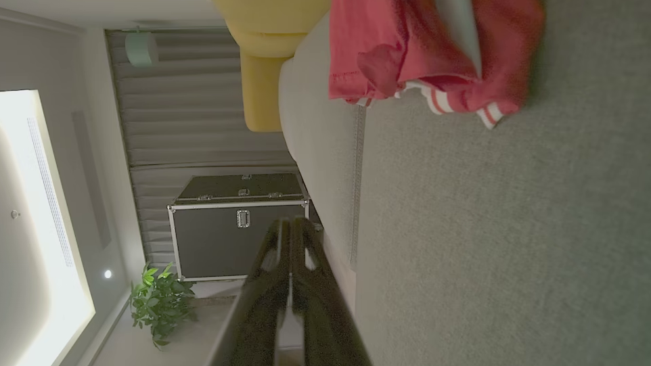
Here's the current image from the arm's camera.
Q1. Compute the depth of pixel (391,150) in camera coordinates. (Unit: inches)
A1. 11.6

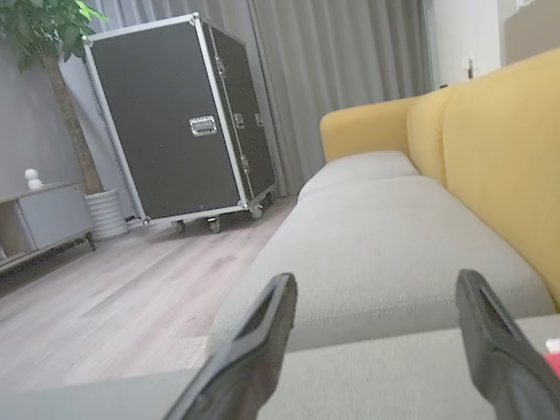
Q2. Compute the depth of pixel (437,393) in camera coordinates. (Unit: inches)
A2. 11.5

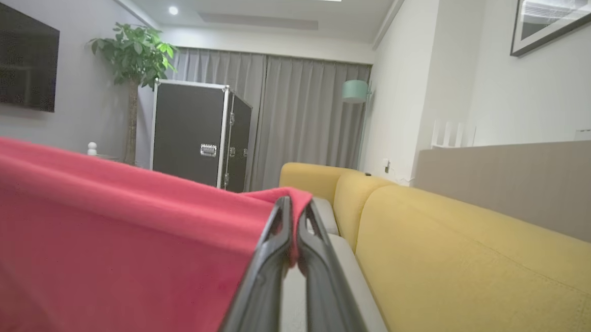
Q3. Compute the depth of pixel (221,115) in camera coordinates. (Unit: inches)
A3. 92.9

